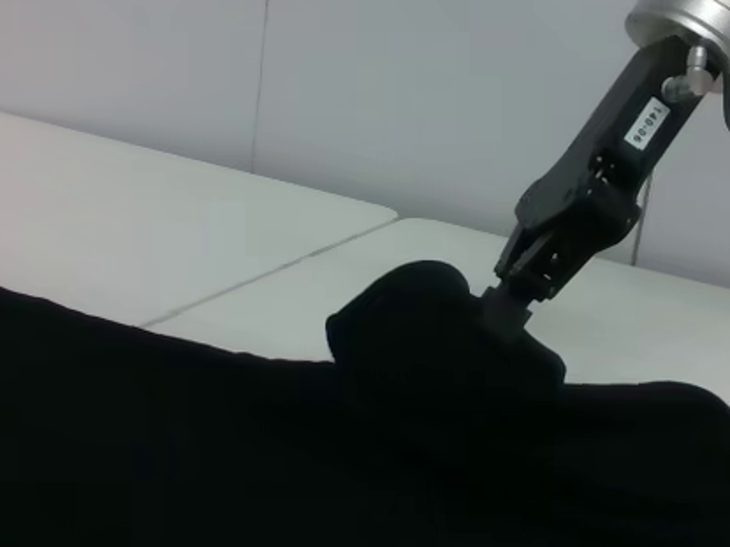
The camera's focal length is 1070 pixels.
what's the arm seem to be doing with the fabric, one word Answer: lifting
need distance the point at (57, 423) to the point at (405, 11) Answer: 548mm.
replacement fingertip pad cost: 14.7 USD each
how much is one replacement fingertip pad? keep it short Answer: 14.7 USD
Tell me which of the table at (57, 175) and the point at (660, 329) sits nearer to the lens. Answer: The point at (660, 329).
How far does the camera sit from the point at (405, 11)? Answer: 908mm.
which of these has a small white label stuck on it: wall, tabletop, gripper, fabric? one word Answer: gripper
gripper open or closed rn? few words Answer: closed on the fabric
